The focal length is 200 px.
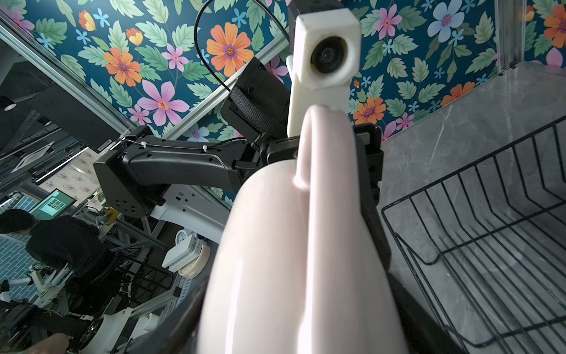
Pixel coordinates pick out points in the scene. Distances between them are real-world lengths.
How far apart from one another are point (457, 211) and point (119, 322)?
115.3 centimetres

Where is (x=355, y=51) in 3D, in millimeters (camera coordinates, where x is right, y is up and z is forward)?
(33, 64, 113)

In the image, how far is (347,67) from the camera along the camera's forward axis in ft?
0.393

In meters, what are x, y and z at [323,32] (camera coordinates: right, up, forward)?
(0.015, 0.069, 0.106)

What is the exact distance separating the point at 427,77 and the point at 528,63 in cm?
23.1

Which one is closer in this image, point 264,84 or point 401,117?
point 264,84

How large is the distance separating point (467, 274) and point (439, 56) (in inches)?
21.11

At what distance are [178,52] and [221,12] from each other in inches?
5.96

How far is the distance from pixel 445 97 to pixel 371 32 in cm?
31.6

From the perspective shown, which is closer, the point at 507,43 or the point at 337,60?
the point at 337,60

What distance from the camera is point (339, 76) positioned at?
12.3 cm

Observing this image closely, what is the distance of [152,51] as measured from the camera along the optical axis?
0.520 metres

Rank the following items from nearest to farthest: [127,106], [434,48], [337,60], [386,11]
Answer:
[337,60]
[386,11]
[434,48]
[127,106]

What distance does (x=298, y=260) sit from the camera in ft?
0.191

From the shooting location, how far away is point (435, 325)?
6.1 cm

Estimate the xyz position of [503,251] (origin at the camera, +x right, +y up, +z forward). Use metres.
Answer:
(0.321, -0.118, 0.307)

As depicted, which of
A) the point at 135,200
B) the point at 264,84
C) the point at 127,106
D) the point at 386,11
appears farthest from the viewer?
the point at 127,106

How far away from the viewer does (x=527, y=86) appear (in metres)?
0.461

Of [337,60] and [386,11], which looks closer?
[337,60]

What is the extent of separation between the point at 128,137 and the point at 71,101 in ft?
1.947

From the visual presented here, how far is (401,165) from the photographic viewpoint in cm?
52.8

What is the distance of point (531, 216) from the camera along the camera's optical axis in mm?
312

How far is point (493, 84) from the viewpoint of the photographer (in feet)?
1.703
